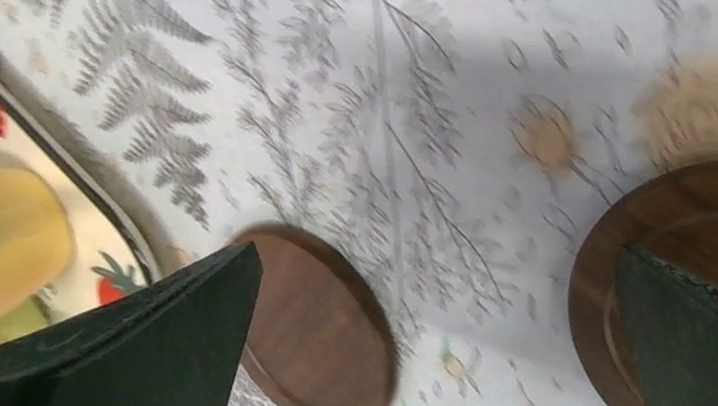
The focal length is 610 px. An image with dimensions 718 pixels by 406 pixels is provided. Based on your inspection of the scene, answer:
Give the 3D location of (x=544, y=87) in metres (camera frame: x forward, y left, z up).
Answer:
(0.149, -0.047, 0.029)

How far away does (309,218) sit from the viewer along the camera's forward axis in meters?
0.22

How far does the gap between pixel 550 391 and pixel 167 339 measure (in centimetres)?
12.4

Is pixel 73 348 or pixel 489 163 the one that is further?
pixel 489 163

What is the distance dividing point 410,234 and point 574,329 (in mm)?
59

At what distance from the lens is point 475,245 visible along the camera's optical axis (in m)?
0.18

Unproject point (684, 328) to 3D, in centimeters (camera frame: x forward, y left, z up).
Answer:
(10.1, -5.7, -2.2)

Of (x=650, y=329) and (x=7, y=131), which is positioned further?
(x=7, y=131)

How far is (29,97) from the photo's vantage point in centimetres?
31.8

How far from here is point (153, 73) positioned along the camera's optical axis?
0.814 ft

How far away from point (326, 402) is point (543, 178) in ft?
0.45

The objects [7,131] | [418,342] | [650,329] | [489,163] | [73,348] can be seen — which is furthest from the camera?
[7,131]

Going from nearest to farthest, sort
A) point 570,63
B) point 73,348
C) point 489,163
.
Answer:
1. point 73,348
2. point 570,63
3. point 489,163

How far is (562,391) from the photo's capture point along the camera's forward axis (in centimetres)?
18.2

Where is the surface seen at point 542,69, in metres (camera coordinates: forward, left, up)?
(0.148, -0.046, 0.034)

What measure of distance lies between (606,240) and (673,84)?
0.138 feet

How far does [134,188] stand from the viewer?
28.9cm

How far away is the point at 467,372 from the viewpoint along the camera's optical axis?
0.20 m

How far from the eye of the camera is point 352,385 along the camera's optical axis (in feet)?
0.77

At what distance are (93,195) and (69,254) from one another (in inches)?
3.04

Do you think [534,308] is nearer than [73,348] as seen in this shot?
No

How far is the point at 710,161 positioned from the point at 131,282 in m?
0.27

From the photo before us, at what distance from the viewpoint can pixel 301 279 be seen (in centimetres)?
22.9
